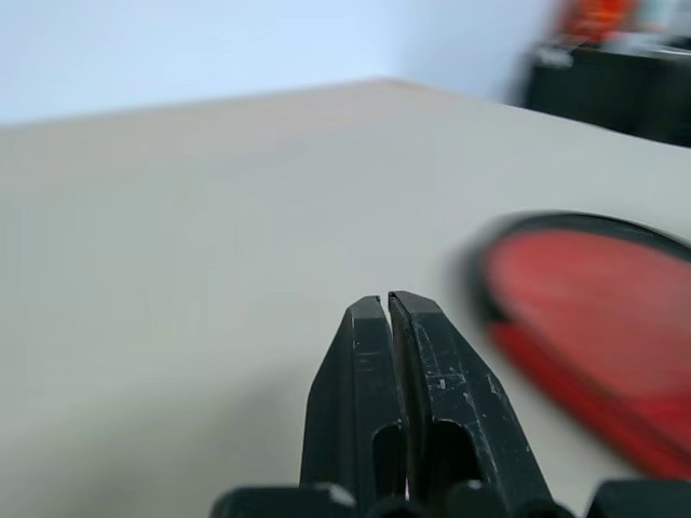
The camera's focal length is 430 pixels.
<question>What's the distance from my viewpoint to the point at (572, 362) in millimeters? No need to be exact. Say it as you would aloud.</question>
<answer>One hundred eighty-four millimetres</answer>
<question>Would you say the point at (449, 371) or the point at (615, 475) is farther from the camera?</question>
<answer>The point at (615, 475)</answer>
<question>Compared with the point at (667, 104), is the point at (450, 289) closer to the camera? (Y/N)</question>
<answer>Y</answer>
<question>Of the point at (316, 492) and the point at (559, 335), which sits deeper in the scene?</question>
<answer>The point at (559, 335)</answer>
